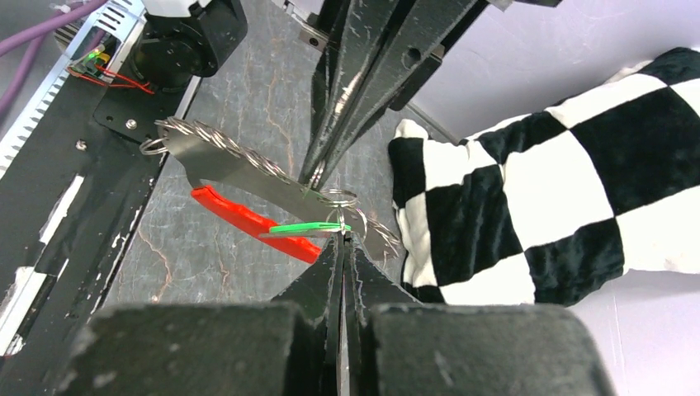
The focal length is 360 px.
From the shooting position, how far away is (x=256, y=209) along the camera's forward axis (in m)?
0.478

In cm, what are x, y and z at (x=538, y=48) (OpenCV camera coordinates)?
(35.9, -28.5, 66.7)

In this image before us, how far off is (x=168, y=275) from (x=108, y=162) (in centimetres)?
13.8

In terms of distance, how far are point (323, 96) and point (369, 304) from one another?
155 mm

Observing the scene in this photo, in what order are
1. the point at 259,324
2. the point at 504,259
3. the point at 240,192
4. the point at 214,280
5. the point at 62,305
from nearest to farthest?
the point at 259,324 < the point at 62,305 < the point at 214,280 < the point at 240,192 < the point at 504,259

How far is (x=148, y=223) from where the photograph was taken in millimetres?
391

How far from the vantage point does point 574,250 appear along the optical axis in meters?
0.544

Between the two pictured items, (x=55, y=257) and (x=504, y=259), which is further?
(x=504, y=259)

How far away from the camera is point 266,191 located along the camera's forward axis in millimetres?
197

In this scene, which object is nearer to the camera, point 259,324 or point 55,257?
point 259,324

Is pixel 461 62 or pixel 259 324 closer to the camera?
pixel 259 324

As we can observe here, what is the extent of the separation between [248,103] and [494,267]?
446 millimetres

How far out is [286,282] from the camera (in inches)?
19.12

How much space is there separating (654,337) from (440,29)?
0.713 meters

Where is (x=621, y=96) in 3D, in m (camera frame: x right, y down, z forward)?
(0.436, -0.164, 0.563)

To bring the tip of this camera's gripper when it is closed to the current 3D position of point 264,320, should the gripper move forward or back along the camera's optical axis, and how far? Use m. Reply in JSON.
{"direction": "back", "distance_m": 0.116}

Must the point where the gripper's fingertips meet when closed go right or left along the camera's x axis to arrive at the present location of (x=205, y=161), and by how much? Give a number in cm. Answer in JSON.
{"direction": "left", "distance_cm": 7.7}

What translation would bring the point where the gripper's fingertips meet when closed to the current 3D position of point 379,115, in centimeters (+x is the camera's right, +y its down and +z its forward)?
(2.1, -6.9, 7.3)

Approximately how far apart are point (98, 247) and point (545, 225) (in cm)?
58.4

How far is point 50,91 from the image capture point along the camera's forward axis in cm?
35.8

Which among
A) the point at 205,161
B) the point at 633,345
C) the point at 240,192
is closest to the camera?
the point at 205,161

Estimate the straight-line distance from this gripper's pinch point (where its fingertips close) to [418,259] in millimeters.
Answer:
482

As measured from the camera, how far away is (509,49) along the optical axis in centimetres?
68.0

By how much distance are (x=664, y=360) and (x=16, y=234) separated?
0.880 meters

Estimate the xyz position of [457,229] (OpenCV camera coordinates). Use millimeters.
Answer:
(170, 48, 555)

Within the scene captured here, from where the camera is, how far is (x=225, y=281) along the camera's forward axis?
17.04 inches

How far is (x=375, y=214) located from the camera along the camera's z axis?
2.054ft
